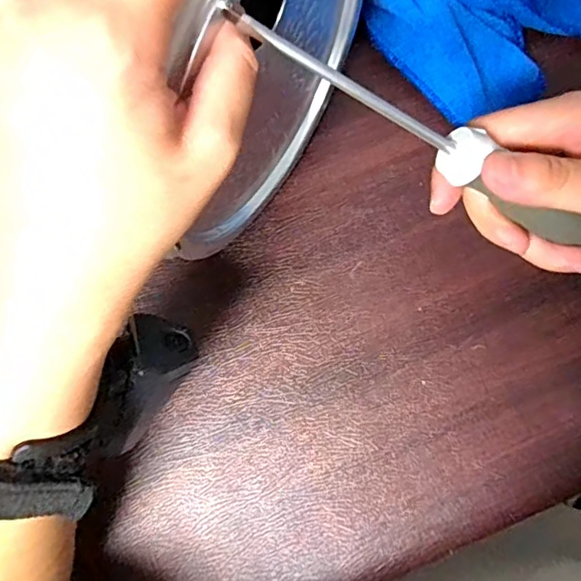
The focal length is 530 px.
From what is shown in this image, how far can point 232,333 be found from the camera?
35.0 cm

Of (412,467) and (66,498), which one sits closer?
(66,498)

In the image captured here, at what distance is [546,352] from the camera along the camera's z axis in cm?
33.2

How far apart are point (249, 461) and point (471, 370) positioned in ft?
0.489

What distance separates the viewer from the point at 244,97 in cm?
17.2

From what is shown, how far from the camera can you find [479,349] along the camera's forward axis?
0.337m

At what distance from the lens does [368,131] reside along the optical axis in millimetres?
362

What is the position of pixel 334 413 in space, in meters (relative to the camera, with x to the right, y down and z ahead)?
(0.028, 0.076, 0.339)

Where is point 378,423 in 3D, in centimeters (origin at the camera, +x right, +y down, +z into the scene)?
(5.5, 8.1, 33.6)

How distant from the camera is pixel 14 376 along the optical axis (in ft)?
0.611

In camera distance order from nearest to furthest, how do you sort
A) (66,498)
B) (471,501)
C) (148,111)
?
(148,111) < (66,498) < (471,501)

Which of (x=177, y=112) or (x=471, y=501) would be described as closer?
(x=177, y=112)

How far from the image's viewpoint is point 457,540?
32.2cm

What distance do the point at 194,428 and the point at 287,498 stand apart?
0.070m

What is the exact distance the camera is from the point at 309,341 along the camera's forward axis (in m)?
0.346

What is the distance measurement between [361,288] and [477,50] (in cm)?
18.7

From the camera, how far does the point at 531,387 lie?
0.332 meters

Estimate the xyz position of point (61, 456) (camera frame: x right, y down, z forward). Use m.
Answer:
(-0.083, 0.059, 0.205)

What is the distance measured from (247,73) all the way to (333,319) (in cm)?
20.2

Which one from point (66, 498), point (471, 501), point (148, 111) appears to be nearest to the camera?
point (148, 111)

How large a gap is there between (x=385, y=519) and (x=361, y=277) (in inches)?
5.72

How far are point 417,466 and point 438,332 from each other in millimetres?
82
